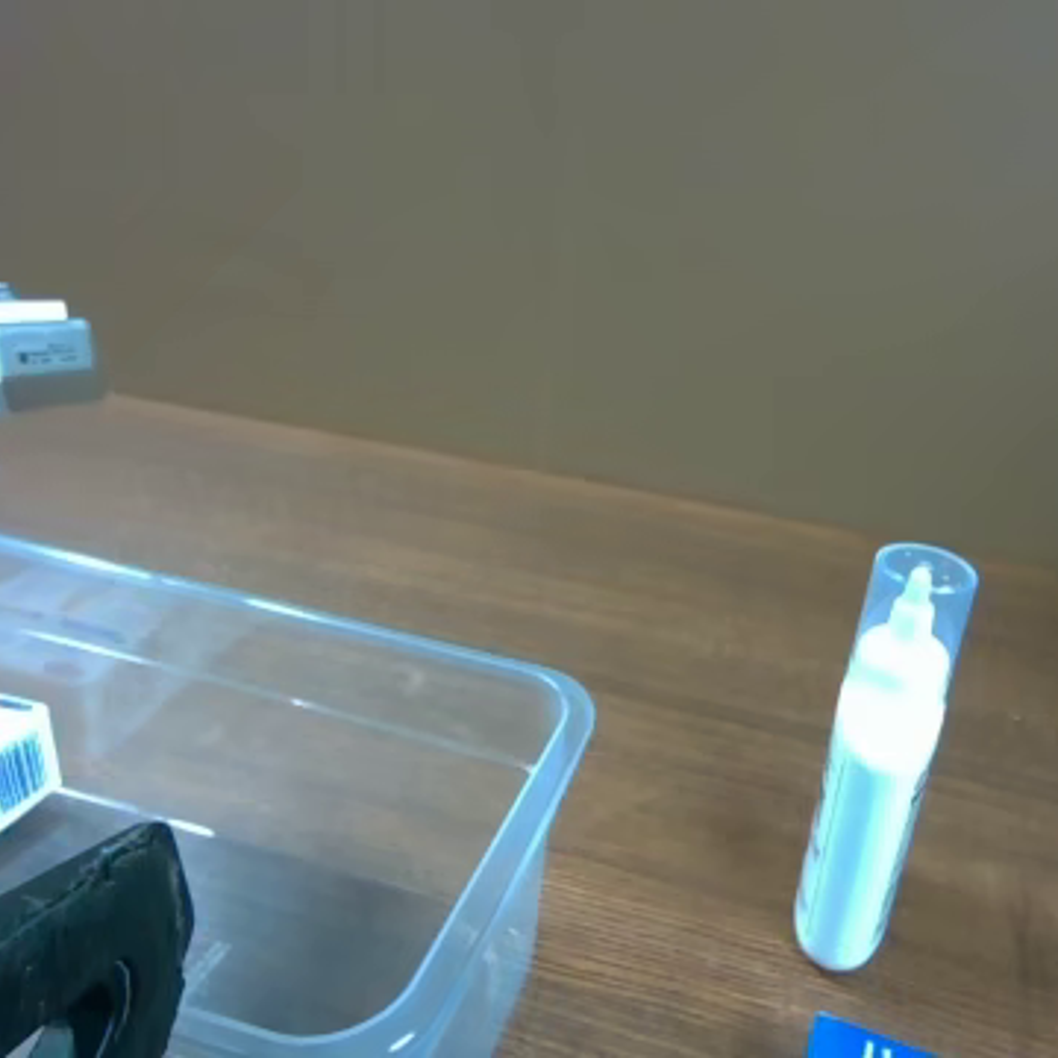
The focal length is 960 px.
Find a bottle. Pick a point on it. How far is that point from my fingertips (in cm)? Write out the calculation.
Where the fingertips would meet: pixel (668, 876), depth ≈ 9.5 cm
Bottle: pixel (918, 606), depth ≈ 26.8 cm
Ahead = object depth - fingertip depth = 26.8 - 9.5 = 17.3 cm
Right of the fingertips ≈ 7.0 cm
Down from the fingertips ≈ -1.2 cm
Total distance = √(ahead² + right² + down²) = √(17.3² + 7.0² + (-1.2)²) = 18.7 cm
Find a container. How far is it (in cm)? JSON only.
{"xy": [336, 897], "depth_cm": 31.3}
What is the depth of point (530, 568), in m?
0.53
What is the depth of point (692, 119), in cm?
53.0
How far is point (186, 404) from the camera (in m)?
0.69
